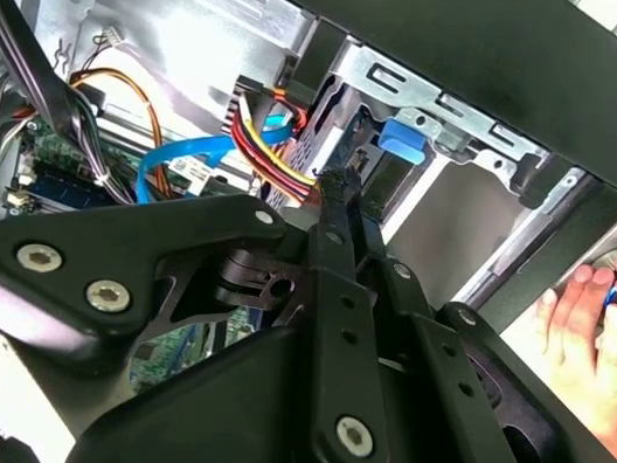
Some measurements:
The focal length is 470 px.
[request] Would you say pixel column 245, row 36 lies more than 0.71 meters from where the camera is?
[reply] nope
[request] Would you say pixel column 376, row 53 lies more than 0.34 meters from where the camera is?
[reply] nope
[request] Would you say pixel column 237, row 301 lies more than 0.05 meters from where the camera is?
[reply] yep
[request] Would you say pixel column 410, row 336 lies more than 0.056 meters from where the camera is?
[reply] yep
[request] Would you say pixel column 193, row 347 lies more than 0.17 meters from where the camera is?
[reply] yep
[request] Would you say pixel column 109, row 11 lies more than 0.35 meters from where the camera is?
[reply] nope
